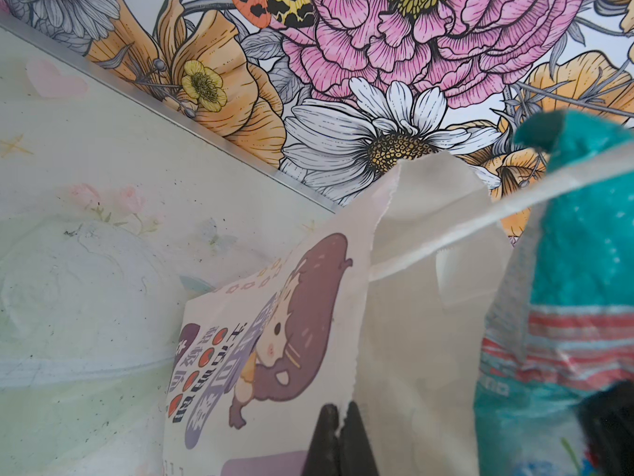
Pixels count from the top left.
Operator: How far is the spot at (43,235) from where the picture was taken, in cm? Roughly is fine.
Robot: The spot at (43,235) sits about 30 cm away.
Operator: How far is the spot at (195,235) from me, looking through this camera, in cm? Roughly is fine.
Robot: Approximately 38 cm.
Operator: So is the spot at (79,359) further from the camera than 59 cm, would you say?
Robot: nope
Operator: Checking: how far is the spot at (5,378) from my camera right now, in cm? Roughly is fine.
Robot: It's 25 cm away.
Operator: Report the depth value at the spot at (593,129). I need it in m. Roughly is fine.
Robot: The spot at (593,129) sits about 0.07 m away.
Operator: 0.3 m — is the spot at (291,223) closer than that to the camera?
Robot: nope
